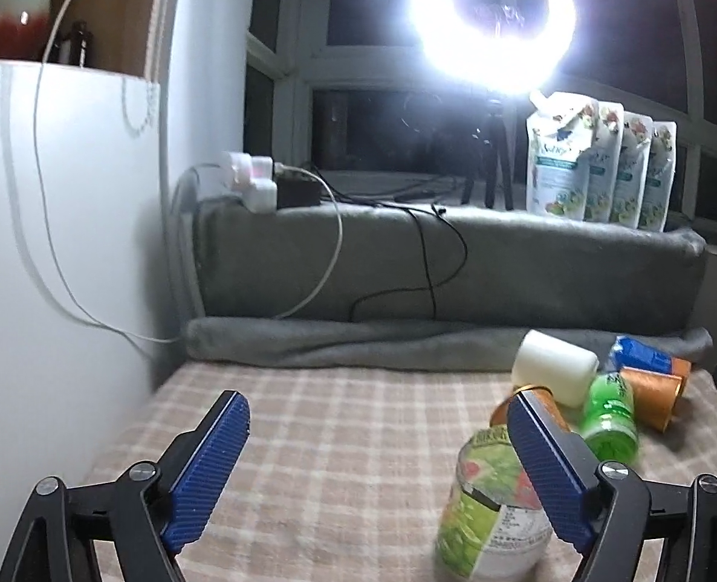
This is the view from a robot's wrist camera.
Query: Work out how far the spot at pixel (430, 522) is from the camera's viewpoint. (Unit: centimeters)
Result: Approx. 25.8 centimeters.
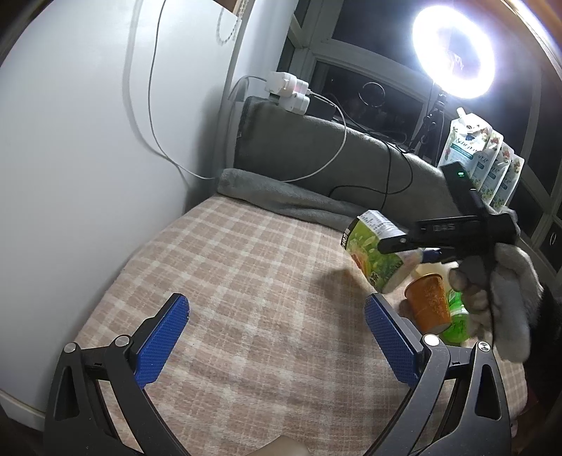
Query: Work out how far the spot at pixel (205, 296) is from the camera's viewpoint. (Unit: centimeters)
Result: Approx. 23.4 centimeters.
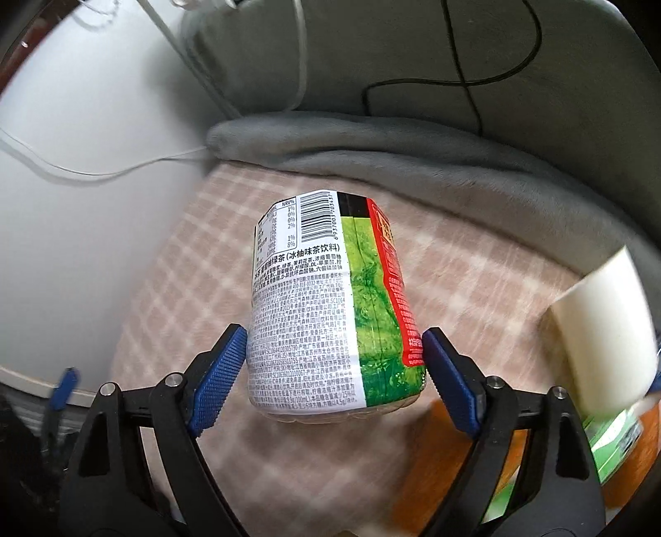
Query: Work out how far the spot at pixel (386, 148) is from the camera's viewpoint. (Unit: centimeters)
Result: Approx. 20.0 centimeters.
